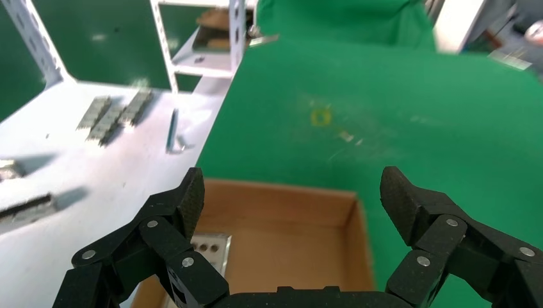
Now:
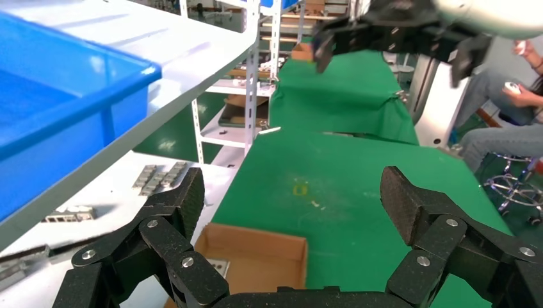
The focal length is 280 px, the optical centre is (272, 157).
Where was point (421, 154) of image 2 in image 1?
[469, 66]
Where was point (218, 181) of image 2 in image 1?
[197, 117]
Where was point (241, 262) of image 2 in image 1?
[249, 235]
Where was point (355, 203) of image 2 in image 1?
[403, 133]
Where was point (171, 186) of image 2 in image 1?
[134, 124]
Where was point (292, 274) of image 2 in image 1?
[332, 249]
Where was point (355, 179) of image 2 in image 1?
[393, 99]
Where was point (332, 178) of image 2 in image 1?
[363, 100]
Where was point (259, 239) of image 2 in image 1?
[276, 200]
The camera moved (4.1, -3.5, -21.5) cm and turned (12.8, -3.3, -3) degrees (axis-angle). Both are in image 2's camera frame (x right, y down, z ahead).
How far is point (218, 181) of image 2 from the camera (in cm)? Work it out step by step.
Same point in image 1: (197, 117)
Lens distortion: small
Without the rotation = (197, 117) rotated by (-12.8, 3.3, 3) degrees = (215, 177)
Disparity in y = 177 − 181 = -4 px, too small to triangulate
Estimated depth ≈ 82.6 cm
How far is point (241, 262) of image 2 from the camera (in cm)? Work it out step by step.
Same point in image 1: (249, 235)
Lens distortion: small
Without the rotation = (249, 235) rotated by (-12.8, 3.3, 3) degrees = (258, 307)
Disparity in y = 307 − 262 = 45 px
Pixels from centre = 307 − 157 = 150 px
Depth = (focal length × move down − pixels from centre × move ahead) ÷ disparity = (280 × (-3.5) − 150 × (-21.5)) ÷ 45 = (-980 − (-3225)) ÷ 45 = 2245 ÷ 45 = 49.9 cm
